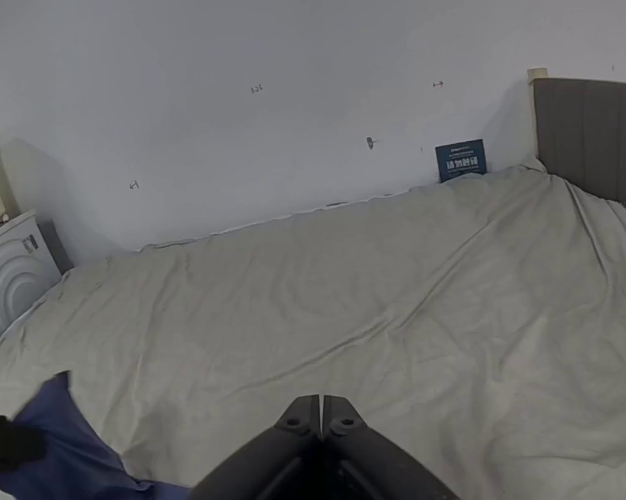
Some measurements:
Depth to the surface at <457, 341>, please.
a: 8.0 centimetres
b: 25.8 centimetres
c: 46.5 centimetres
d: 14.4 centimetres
c: 46.5 centimetres

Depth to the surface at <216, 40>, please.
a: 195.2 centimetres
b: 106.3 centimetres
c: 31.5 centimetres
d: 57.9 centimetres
b: 106.3 centimetres

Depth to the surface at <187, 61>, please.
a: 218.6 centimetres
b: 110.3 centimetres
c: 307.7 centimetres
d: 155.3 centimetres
b: 110.3 centimetres

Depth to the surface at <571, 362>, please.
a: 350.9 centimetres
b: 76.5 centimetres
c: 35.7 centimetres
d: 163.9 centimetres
c: 35.7 centimetres

